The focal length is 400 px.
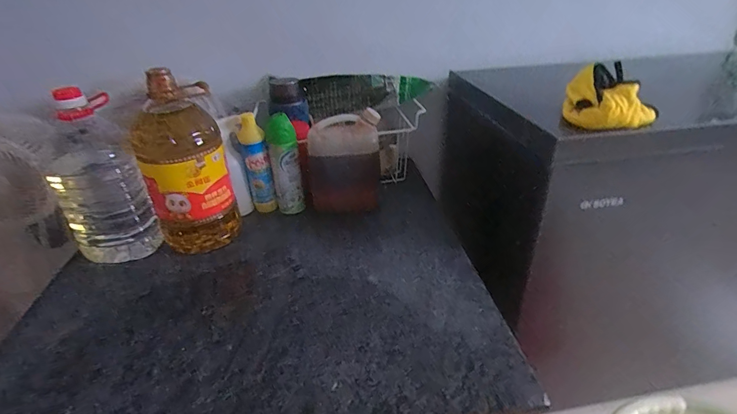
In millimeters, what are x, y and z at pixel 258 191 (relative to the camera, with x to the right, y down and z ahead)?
(-267, -38, 964)

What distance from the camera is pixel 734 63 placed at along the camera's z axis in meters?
1.35

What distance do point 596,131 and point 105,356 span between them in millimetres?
897

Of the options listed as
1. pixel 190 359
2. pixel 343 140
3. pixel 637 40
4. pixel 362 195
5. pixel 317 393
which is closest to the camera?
pixel 317 393

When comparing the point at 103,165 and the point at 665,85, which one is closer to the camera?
the point at 103,165

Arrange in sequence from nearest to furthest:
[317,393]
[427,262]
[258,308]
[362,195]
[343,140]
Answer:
[317,393], [258,308], [427,262], [343,140], [362,195]

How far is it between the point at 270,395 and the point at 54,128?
808mm

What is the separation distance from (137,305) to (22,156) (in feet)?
1.60

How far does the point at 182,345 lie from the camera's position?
2.080 feet

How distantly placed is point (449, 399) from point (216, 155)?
0.60 metres

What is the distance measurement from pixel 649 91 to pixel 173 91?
1587 mm

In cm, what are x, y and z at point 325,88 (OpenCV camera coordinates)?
(-12.5, -34.8, 115.9)

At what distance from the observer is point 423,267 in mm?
760

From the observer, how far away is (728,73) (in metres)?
1.37

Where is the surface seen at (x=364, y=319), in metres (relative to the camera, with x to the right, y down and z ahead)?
(-0.006, 0.187, 0.656)

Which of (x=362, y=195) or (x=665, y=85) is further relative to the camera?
(x=665, y=85)

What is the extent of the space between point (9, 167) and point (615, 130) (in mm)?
1257

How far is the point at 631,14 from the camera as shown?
131.7 cm

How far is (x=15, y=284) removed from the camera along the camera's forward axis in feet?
3.33

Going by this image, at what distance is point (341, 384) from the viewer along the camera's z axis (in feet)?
1.80

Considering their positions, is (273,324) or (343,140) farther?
(343,140)

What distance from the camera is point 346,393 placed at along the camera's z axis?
0.53 m

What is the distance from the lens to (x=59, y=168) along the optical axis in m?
0.86
